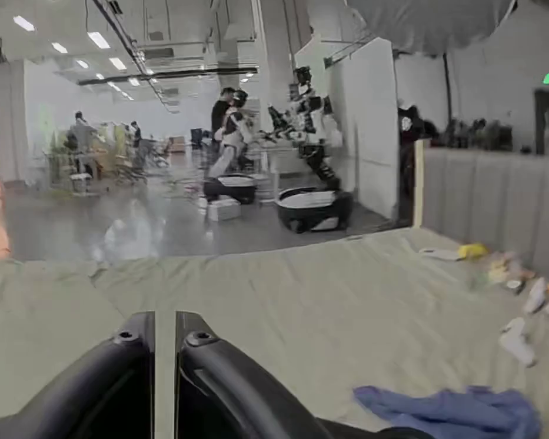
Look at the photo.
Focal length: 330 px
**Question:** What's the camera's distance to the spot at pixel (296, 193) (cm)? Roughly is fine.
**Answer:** 326 centimeters

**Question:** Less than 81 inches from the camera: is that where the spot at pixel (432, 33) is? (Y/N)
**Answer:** Y

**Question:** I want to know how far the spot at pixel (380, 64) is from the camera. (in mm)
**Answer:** 2974 millimeters

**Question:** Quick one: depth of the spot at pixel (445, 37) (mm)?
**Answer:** 1292 millimeters

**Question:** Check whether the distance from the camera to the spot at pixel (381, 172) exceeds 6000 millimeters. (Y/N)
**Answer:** N

